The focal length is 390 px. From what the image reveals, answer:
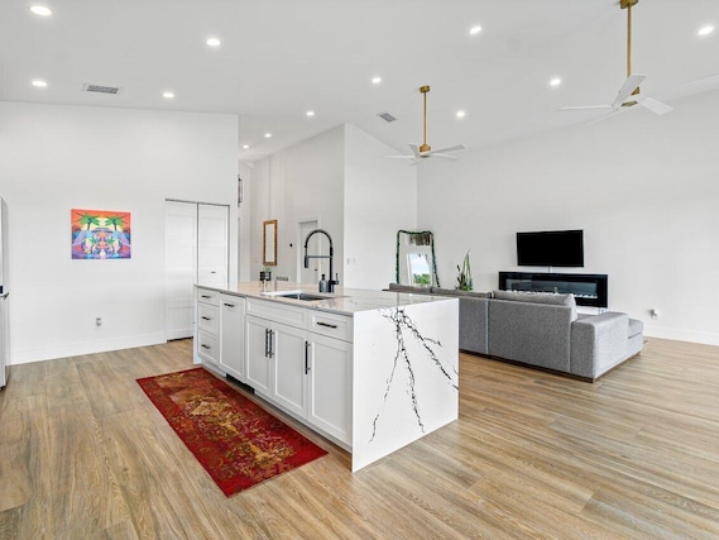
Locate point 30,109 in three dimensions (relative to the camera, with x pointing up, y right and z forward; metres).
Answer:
(1.91, -3.90, 4.67)

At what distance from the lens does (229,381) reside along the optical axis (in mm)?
3815

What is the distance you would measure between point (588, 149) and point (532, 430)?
5.39 m

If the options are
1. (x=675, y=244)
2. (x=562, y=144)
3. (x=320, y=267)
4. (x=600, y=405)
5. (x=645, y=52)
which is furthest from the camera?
(x=320, y=267)

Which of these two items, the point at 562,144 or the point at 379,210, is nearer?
the point at 562,144

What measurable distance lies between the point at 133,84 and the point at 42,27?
1205 millimetres

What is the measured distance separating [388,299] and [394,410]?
0.76m

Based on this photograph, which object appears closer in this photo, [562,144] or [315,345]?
[315,345]

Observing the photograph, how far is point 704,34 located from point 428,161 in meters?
4.91

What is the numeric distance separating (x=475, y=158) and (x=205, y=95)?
514 centimetres

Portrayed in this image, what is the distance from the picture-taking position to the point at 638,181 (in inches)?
233

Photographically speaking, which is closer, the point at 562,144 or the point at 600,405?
the point at 600,405

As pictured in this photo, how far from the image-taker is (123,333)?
5.22 metres

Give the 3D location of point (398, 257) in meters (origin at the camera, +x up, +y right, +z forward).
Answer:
(0.27, 0.84, 8.41)

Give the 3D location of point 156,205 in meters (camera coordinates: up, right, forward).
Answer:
(0.89, -2.82, 5.44)

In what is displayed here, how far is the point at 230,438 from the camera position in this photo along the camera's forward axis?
2623 millimetres

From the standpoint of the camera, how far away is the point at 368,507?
1896 mm

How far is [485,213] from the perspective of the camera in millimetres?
7714

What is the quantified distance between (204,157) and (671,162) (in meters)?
6.80

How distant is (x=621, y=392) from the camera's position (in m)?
3.52

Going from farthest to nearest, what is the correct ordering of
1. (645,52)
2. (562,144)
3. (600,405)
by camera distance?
(562,144)
(645,52)
(600,405)

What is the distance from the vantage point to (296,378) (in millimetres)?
2655

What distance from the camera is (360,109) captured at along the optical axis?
21.3 feet
